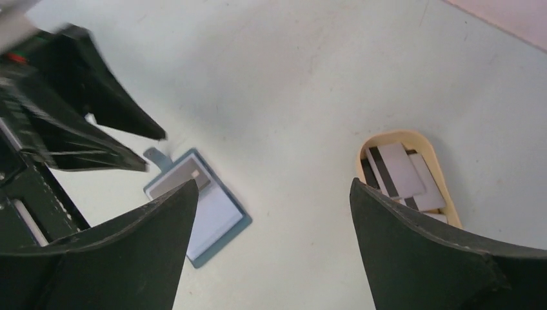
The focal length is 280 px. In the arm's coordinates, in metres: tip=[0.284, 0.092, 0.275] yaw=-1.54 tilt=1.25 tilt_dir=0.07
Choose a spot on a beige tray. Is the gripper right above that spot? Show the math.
Beige tray: pixel (415, 142)
Spot straight below the gripper: (295, 230)
Error right in the image ≈ 0.176 m
Error up in the image ≈ 0.117 m
Image right, in the arm's axes = (cos(yaw), sin(yaw)) = (cos(-1.54), sin(-1.54)) = (0.031, -1.000)
Image up, in the arm's axes = (-sin(yaw), cos(yaw)) = (1.000, 0.031)
Move = error right × image right + error up × image up = 0.176 × (0.031, -1.000) + 0.117 × (1.000, 0.031) = (0.122, -0.172) m
Target = tip + move = (0.284, 0.092) + (0.122, -0.172) = (0.406, -0.080) m
Length of the move = √(0.122² + (-0.172)²) = 0.211 m
Lined up (within 0.02 m)? 0.211 ≥ 0.02, so no
